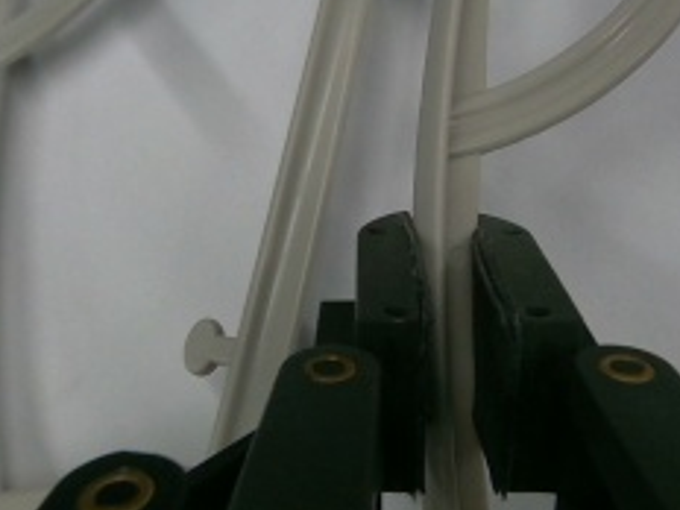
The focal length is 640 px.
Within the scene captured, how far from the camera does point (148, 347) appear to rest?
5.29 inches

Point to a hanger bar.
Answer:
(446, 171)

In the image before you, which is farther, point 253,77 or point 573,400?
point 253,77

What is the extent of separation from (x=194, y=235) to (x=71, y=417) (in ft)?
0.145

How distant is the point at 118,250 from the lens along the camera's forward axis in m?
0.141

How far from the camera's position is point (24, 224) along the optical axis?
5.82 inches

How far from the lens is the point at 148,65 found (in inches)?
5.93

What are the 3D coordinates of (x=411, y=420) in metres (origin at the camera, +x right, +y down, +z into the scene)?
(0.009, 0.020, 0.076)

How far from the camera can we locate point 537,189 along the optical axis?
0.124m

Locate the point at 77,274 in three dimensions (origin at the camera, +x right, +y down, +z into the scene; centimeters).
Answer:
(-5.6, 0.4, 14.2)

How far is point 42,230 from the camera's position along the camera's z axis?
0.481 ft

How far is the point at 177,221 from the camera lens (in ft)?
0.458

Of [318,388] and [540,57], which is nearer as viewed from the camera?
[318,388]

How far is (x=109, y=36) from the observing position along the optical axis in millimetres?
155

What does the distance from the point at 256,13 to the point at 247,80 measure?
0.057ft

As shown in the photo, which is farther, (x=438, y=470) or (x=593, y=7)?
(x=593, y=7)

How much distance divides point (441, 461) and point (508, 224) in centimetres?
3.5

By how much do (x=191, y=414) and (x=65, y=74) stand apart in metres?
0.087
